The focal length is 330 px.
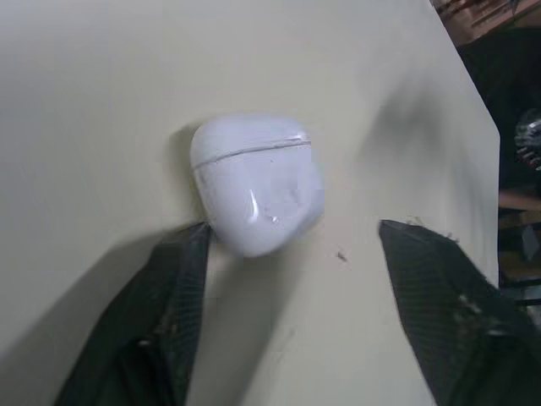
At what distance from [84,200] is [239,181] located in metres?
0.039

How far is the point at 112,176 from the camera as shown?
0.087 metres

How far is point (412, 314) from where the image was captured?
0.082 m

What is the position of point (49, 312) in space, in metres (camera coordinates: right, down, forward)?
(-0.049, 0.024, 0.072)

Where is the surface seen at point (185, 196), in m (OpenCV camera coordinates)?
(-0.026, -0.002, 0.099)

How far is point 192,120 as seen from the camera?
10.7 centimetres

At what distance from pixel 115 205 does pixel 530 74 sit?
109.3 cm

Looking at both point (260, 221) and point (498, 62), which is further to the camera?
point (498, 62)

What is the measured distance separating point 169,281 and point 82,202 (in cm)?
3.3

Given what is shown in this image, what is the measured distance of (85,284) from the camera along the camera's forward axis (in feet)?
0.251

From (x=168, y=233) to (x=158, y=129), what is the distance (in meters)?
0.032

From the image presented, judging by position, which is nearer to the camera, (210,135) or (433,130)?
(210,135)

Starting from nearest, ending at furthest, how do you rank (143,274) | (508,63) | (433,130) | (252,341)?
1. (143,274)
2. (252,341)
3. (433,130)
4. (508,63)

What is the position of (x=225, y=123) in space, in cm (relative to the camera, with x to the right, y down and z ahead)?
(-1.5, -2.5, 10.4)

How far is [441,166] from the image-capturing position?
29.6 centimetres

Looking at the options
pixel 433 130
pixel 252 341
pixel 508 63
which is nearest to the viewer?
pixel 252 341

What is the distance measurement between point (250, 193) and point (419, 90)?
292 mm

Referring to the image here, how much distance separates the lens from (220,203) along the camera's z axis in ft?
0.288

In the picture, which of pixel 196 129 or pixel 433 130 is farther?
pixel 433 130

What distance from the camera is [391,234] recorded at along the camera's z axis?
0.309ft

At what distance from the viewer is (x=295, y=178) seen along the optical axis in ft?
0.344

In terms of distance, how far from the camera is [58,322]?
0.236 ft

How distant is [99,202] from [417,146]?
0.819ft
